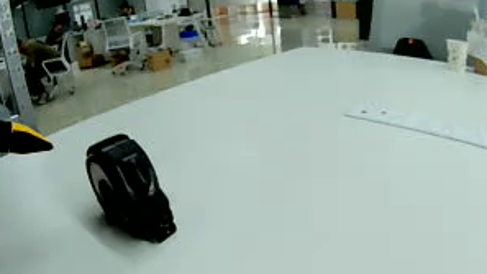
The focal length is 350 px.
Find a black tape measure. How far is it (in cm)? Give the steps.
Pixel: (125, 179)
Endpoints: (105, 140), (152, 240)
Size in the image = √((152 - 105)² + (240 - 140)²) = 110 px
Physical size ≈ 10.2 cm
Depth = focal length × physical size / size in the image = 350 × 10.2 / 110 = 32.5 cm
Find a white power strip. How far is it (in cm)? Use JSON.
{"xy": [376, 114], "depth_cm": 52.9}
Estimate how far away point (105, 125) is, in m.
0.623
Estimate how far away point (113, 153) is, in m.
0.303
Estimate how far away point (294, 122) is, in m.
0.532
